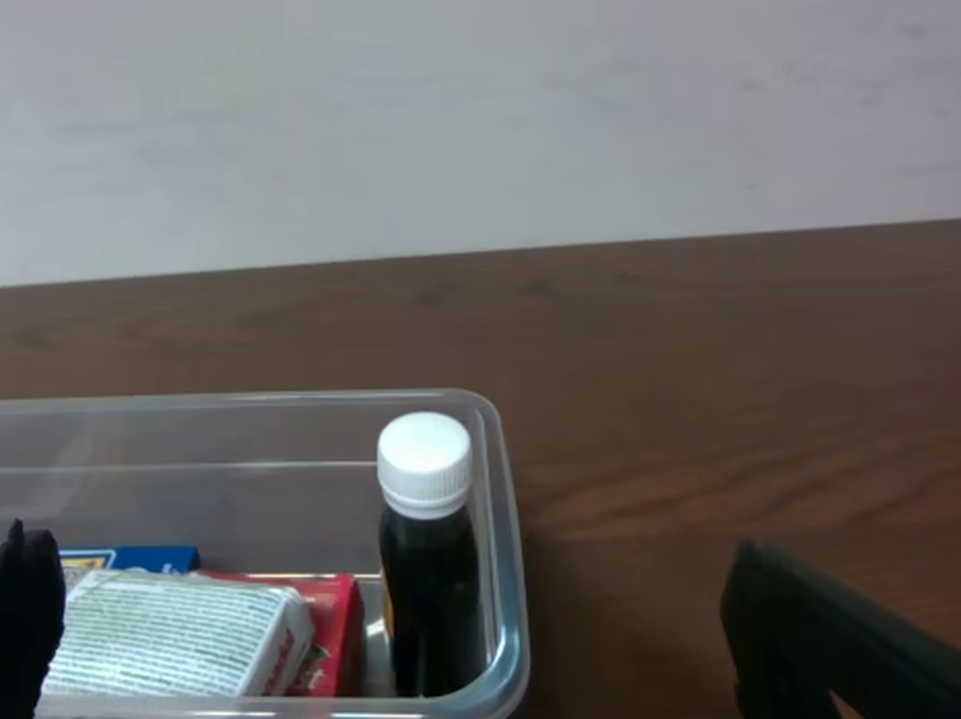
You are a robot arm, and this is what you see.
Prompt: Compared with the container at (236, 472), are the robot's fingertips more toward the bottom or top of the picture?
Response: bottom

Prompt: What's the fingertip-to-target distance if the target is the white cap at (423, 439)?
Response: 0.104 meters

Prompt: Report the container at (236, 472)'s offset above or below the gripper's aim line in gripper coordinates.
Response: down 0.093 meters

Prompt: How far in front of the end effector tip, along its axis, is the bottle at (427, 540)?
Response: 0.085 meters

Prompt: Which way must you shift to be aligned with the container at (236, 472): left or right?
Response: left

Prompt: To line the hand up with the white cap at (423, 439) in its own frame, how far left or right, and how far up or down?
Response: right 0.009 meters, then down 0.037 meters

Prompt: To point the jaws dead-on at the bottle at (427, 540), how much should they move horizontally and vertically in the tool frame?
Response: right 0.010 meters, then down 0.064 meters

